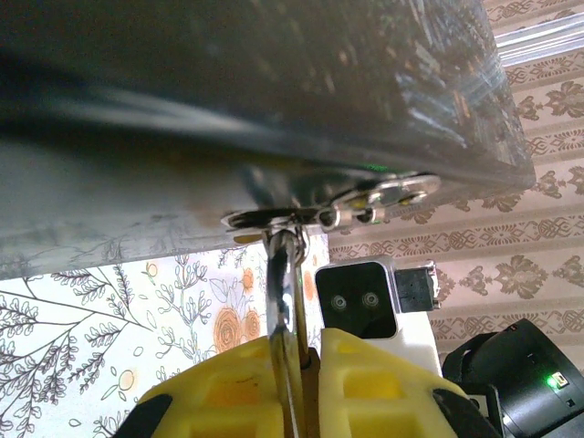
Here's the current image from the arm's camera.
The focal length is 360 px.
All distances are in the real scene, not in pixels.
How much is the distance from the point at <526, 391> to the point at <373, 274>?
12.0 cm.
Check whether the distance from the camera to the point at <559, 297> is below 100 cm.
Yes.
Compared with the point at <373, 274>, is the point at <537, 238> closer to the camera?
No.
